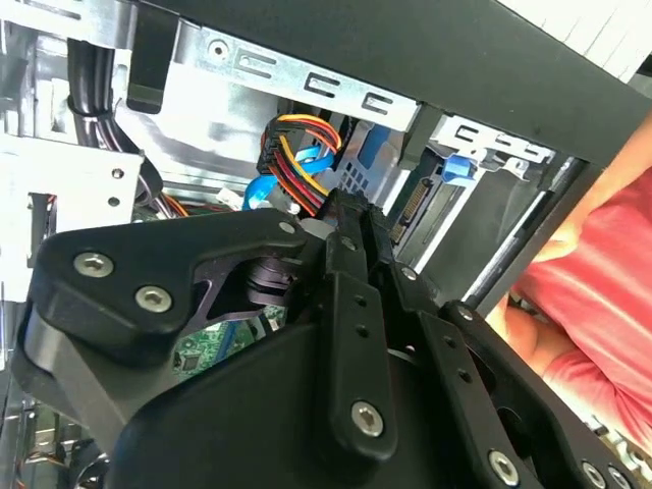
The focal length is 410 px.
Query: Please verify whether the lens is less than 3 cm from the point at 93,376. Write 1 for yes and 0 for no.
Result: 0
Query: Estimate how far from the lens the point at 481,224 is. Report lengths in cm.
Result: 25.4 cm
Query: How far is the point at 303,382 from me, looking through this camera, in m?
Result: 0.073 m
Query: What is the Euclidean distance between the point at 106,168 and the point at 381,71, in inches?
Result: 3.5 in
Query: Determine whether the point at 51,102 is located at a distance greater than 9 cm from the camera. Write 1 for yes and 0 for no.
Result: 1
